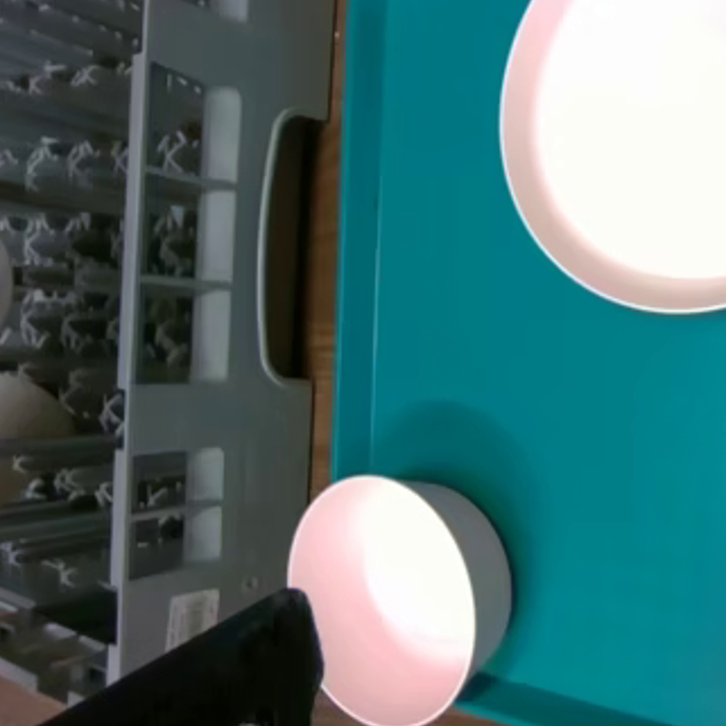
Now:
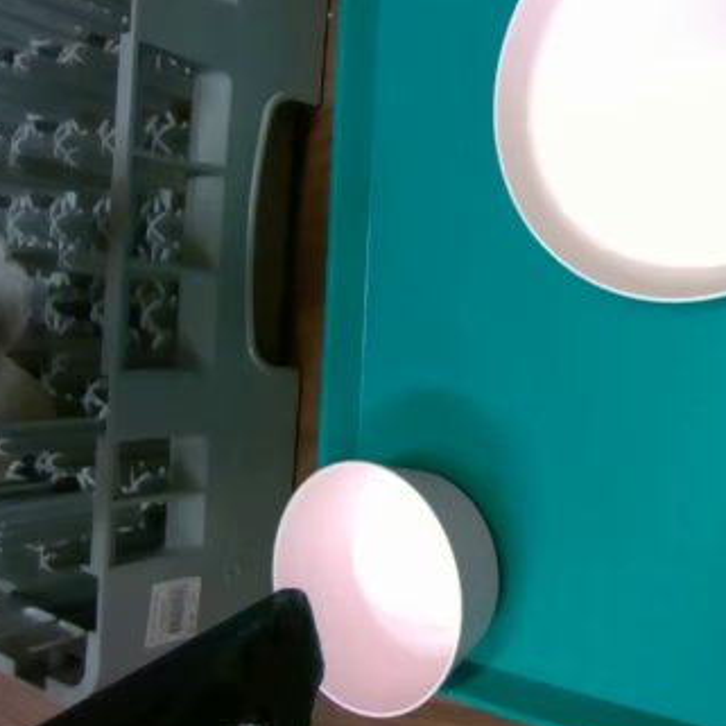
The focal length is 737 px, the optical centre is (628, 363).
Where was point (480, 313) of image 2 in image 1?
[489, 325]
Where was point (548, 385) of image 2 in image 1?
[558, 396]
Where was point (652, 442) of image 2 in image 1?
[662, 451]
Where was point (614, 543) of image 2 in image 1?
[625, 553]
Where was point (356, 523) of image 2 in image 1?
[369, 537]
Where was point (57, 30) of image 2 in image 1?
[70, 54]
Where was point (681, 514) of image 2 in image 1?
[692, 523]
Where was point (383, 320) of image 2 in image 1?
[393, 334]
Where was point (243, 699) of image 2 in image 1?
on the gripper
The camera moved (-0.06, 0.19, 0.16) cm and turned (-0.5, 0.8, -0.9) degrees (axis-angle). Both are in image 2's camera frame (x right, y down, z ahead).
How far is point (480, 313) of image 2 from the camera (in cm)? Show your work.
Match in image 1: (489, 325)
Lens distortion: small
With the camera's turn undone = (489, 325) rotated by (0.5, -0.8, 0.9) degrees = (479, 316)
Parallax in y = 316 − 313 = 3 px, too small to triangulate
Depth ≈ 37.4 cm
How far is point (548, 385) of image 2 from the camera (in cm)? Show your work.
Match in image 1: (558, 396)
Lens distortion: small
With the camera's turn undone = (558, 396) rotated by (0.5, -0.8, 0.9) degrees = (547, 388)
Parallax in y = 388 − 385 = 3 px, too small to triangulate
Depth ≈ 35.6 cm
